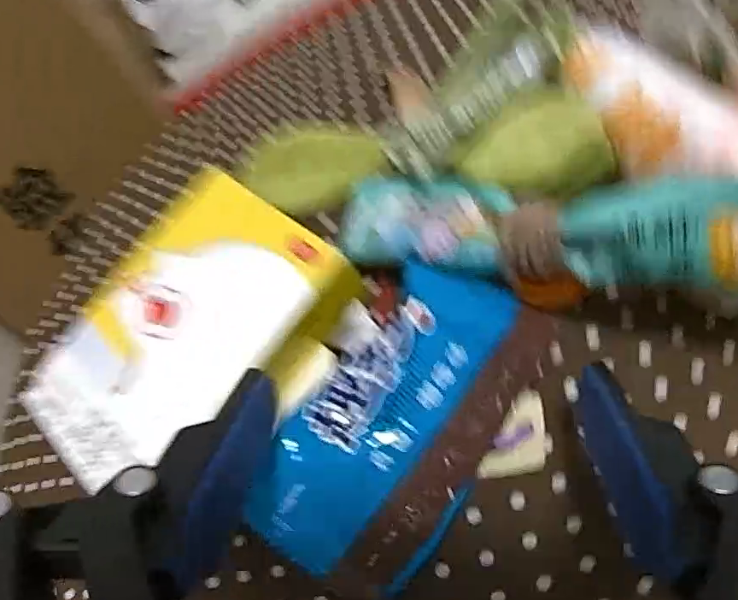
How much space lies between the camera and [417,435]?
122mm

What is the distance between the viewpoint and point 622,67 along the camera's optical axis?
5.21 inches

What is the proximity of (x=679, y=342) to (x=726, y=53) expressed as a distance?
8.3 centimetres

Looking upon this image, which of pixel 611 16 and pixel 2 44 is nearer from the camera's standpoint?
pixel 611 16

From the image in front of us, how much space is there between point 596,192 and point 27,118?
723 mm

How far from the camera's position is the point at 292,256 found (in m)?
0.132

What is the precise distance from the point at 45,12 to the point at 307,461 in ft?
2.195

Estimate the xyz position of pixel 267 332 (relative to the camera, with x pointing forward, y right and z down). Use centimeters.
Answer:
(12.4, -2.4, 0.8)

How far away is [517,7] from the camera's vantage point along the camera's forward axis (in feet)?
0.514

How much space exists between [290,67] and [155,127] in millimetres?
533

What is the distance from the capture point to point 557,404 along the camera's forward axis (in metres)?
0.137

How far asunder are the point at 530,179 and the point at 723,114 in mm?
58

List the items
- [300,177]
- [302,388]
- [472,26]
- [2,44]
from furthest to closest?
[2,44] → [472,26] → [300,177] → [302,388]

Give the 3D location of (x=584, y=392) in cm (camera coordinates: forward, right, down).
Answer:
(10.8, 4.7, 2.1)

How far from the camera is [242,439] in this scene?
0.099m

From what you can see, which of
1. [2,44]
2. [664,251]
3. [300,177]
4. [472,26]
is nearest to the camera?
[664,251]

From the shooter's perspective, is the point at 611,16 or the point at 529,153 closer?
the point at 529,153

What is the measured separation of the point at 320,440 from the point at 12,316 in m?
0.879

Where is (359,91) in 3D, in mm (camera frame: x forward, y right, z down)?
(239, -6, -100)

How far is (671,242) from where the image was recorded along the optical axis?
10.6 centimetres

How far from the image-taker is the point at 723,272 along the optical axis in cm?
10.1

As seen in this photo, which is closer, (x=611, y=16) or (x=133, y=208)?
(x=611, y=16)

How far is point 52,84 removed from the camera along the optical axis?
0.567 metres
